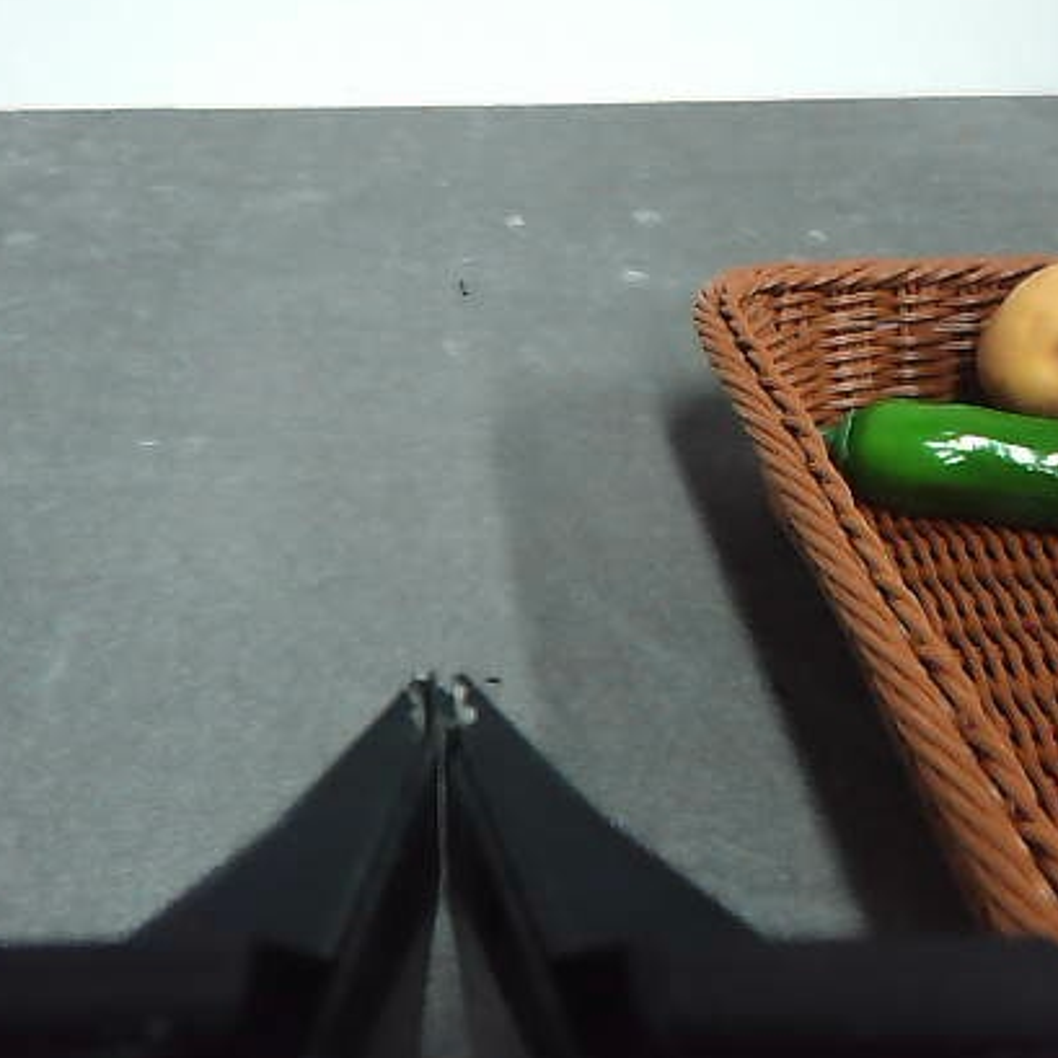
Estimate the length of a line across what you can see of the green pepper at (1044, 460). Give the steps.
True size ≈ 3.0 cm
Endpoints: (1032, 526), (1053, 419)
Apparent size = sqrt((1053 - 1032)^2 + (526 - 419)^2) = 109 px
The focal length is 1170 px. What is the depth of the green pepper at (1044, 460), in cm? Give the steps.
Distance = focal length * true size / apparent size = 1170 * 3.0 / 109 = 32.2 cm
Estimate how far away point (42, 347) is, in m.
0.471
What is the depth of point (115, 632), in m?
0.324
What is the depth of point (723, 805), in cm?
27.2
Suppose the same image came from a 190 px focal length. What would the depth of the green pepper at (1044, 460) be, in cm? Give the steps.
Distance = focal length * true size / apparent size = 190 * 3.0 / 109 = 5.2 cm
